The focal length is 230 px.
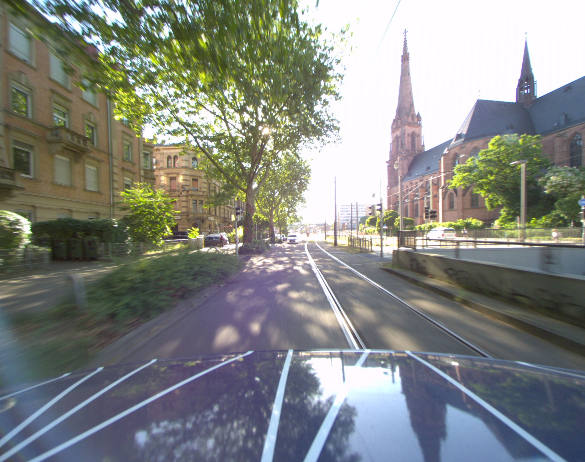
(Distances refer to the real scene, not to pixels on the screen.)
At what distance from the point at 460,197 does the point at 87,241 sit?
202ft

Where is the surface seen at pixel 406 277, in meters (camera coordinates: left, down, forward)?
(-3.92, 1.60, 7.77)

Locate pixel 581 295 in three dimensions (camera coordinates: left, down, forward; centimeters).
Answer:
(-1079, 239, 845)

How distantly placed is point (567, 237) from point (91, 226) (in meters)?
48.2

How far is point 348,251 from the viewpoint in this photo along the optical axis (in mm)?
21886

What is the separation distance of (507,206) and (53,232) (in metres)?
54.7

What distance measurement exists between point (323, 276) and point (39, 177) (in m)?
18.4

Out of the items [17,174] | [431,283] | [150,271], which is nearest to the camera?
[150,271]

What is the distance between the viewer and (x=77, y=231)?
12.5 m

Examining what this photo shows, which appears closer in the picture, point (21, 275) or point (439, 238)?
point (21, 275)

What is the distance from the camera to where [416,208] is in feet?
259

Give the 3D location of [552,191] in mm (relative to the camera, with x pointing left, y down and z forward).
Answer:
(-32244, -4932, 28418)

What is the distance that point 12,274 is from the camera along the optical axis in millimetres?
7939

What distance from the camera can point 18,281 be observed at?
7756 millimetres

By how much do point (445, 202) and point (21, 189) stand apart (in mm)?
66325

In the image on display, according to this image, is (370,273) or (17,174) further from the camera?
(17,174)

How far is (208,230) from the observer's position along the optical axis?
4055cm

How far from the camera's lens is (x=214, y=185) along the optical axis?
44.0 meters

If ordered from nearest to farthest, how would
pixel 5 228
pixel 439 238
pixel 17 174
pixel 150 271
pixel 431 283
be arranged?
pixel 150 271, pixel 431 283, pixel 5 228, pixel 17 174, pixel 439 238

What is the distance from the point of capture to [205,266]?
23.1 feet

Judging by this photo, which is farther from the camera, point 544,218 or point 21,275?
point 544,218

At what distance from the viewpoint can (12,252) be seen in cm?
821

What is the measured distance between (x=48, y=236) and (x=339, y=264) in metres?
18.6
